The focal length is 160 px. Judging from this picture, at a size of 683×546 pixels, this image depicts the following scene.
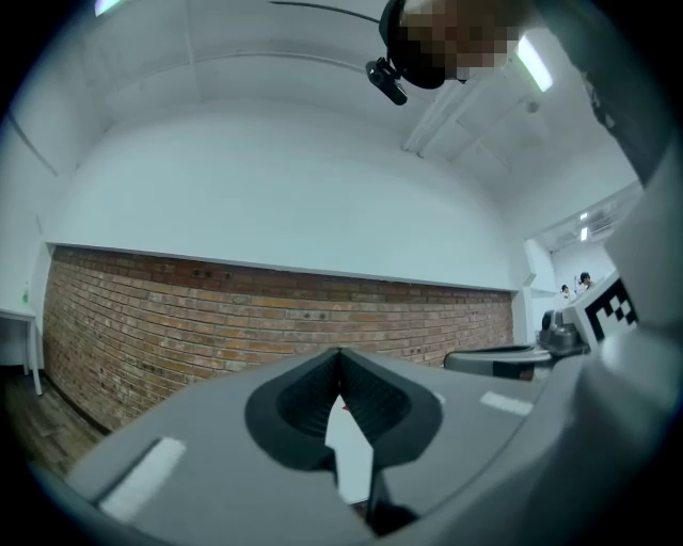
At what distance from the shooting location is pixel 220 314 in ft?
2.325

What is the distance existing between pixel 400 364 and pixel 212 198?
105.7 centimetres

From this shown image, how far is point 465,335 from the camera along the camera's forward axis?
1136mm

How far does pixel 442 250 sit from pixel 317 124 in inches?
57.21

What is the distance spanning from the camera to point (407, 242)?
3.236ft

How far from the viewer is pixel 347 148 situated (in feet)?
3.531

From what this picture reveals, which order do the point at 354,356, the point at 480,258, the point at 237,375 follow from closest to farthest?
the point at 237,375
the point at 354,356
the point at 480,258

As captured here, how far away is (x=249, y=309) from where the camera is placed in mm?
759

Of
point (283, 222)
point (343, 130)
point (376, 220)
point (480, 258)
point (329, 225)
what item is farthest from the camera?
point (480, 258)

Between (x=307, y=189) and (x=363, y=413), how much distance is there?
1003 mm

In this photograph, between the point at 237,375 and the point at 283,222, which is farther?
the point at 283,222

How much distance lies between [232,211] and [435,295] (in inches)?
56.59

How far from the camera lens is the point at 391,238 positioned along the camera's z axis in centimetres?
95.4

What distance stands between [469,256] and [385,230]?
866mm

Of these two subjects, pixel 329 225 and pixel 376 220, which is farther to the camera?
pixel 376 220

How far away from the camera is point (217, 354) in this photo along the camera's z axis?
0.652 meters

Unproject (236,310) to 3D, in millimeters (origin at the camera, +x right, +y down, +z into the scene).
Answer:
(-543, 196, 738)

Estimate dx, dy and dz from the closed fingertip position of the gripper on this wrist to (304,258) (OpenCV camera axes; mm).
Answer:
(-187, -123, 657)

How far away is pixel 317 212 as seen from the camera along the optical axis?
0.851 metres

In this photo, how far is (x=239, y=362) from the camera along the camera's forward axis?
0.679 m

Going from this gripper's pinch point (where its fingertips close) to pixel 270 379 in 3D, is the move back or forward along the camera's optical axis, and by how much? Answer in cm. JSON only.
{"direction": "back", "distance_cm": 4.9}

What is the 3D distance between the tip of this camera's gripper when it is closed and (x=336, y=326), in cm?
79.7

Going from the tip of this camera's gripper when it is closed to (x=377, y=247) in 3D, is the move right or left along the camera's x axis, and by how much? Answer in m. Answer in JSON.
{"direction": "right", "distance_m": 0.195}

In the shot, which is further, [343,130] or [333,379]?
[343,130]

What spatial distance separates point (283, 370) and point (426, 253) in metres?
1.135

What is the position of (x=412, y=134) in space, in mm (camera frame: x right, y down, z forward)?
(692, -1354, 1218)

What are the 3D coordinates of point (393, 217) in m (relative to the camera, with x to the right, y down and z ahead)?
(0.341, -0.371, 1.009)
